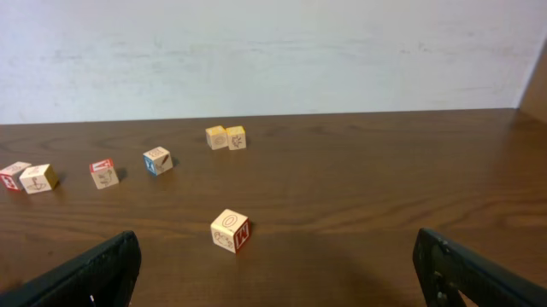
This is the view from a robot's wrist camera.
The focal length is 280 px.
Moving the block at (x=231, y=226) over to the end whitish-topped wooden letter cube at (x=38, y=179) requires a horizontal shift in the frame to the left.
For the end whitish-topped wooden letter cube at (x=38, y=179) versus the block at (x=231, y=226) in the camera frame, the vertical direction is up.
